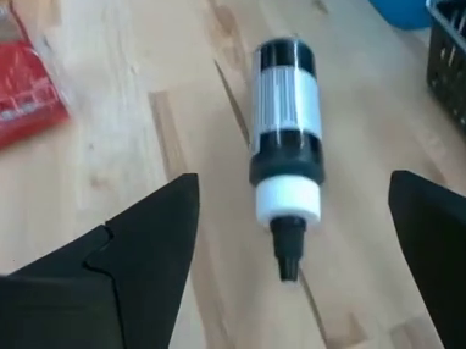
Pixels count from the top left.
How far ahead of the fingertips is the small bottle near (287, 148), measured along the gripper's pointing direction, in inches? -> 2.3 in
